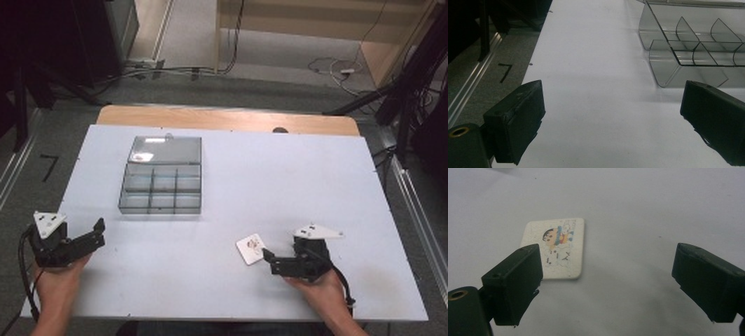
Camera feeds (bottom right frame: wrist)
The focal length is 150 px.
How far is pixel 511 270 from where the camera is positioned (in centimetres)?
6.6

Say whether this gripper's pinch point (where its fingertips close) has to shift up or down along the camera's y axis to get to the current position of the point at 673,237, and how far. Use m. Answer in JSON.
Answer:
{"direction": "up", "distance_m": 0.018}

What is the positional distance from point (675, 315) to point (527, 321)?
10.3 cm

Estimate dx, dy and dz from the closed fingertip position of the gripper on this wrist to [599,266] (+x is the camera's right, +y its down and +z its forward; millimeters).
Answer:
(-6, 6, 9)

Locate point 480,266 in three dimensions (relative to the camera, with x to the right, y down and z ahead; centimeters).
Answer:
(-10.4, 1.3, 13.6)

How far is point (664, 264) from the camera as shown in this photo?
11.6cm

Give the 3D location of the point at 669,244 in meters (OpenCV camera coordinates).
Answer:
(0.059, -0.006, 0.123)

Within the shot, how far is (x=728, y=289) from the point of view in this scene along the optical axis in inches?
2.44

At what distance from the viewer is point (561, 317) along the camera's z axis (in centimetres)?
10.8

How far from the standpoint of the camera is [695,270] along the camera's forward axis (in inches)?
3.00

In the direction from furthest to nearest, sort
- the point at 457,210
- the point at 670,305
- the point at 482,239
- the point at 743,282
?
the point at 457,210 → the point at 482,239 → the point at 670,305 → the point at 743,282

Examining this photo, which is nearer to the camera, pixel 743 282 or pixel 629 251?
pixel 743 282

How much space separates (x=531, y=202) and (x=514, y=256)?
0.348 feet

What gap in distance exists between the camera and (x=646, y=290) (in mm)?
109

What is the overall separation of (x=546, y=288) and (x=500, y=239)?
7.4 cm

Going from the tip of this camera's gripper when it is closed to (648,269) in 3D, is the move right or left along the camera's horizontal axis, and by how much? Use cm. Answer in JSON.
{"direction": "right", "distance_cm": 3.1}

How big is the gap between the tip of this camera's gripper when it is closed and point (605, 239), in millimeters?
26

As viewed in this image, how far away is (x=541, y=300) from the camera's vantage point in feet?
0.380

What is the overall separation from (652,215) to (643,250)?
0.037 m

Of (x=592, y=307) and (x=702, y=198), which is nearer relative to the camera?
(x=592, y=307)

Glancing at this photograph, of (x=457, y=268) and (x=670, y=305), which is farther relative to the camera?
(x=457, y=268)

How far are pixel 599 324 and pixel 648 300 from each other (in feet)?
0.124

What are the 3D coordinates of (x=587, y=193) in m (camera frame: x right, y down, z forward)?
(-0.010, -0.061, 0.159)

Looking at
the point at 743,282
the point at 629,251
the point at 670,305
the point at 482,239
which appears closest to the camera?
the point at 743,282

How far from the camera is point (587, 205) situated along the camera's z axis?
15.1 centimetres

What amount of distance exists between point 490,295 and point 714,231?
0.156m

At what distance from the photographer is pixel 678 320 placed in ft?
0.322
